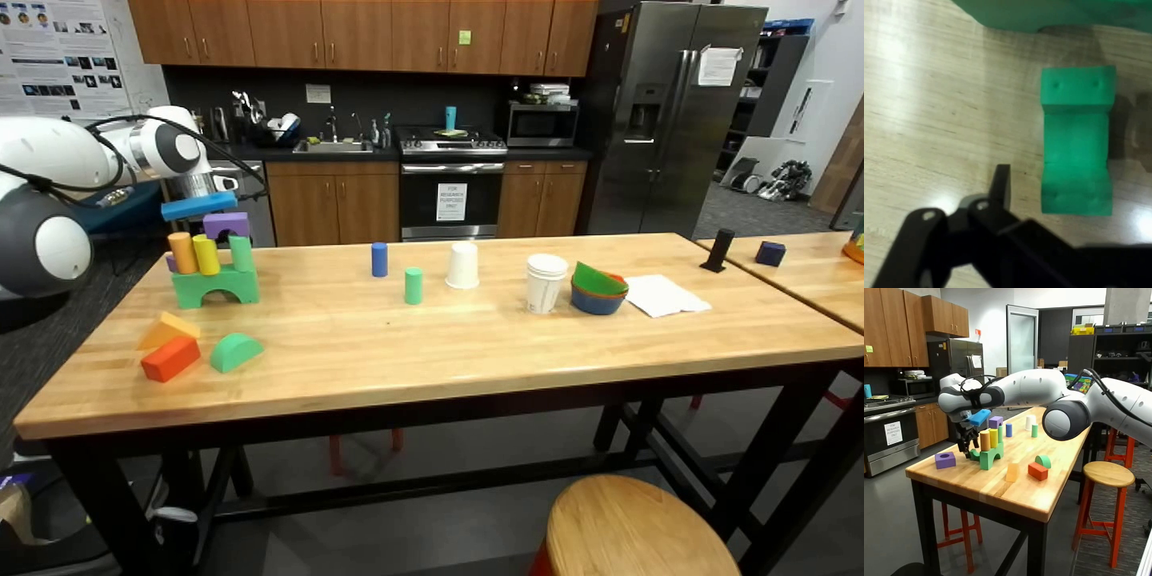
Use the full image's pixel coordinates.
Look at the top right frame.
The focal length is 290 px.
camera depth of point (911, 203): 22 centimetres
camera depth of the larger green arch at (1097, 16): 12 centimetres
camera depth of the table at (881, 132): 21 centimetres
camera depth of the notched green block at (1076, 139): 16 centimetres
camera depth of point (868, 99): 21 centimetres
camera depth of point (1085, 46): 17 centimetres
